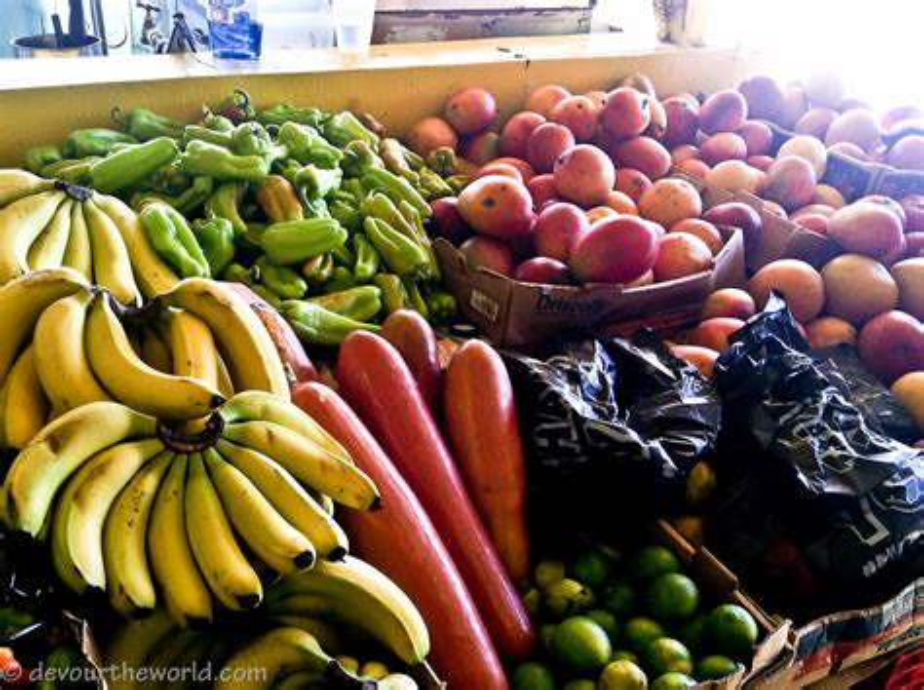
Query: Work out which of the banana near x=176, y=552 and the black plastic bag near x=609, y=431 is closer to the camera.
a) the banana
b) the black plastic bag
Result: a) the banana
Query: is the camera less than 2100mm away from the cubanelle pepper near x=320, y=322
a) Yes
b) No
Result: a) Yes
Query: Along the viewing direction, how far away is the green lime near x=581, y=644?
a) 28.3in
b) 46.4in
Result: b) 46.4in
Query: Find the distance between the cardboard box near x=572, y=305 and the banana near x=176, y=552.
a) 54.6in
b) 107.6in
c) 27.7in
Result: c) 27.7in
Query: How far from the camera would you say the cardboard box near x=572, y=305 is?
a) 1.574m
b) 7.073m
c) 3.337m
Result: a) 1.574m
